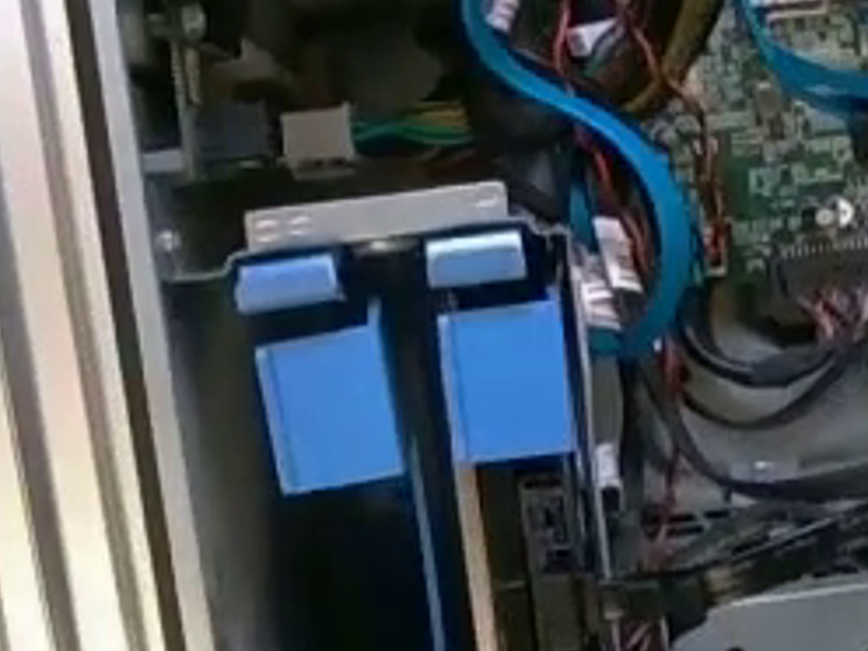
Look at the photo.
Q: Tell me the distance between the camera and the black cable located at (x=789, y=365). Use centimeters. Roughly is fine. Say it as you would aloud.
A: Thirty-seven centimetres
